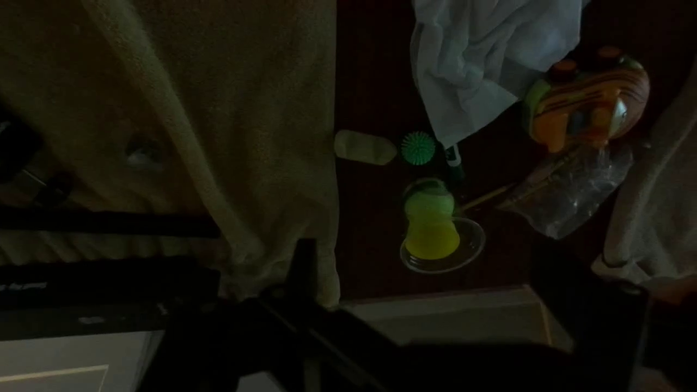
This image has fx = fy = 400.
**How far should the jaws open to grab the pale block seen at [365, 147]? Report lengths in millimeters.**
roughly 33 mm

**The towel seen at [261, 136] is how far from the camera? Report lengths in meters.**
roughly 0.433 m

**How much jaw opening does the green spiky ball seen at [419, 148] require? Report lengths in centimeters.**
roughly 3.9 cm

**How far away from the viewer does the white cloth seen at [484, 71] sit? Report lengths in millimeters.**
roughly 396 mm

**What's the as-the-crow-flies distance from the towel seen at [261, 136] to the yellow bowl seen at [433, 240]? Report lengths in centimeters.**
roughly 22.2 cm

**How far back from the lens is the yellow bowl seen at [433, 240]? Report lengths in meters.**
roughly 0.452 m

